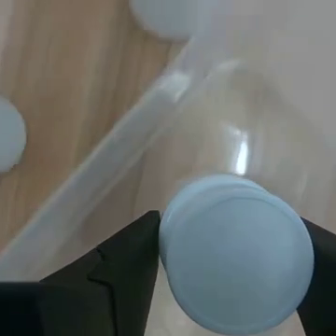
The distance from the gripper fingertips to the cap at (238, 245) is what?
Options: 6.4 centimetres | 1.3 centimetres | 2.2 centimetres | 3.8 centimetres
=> 3.8 centimetres
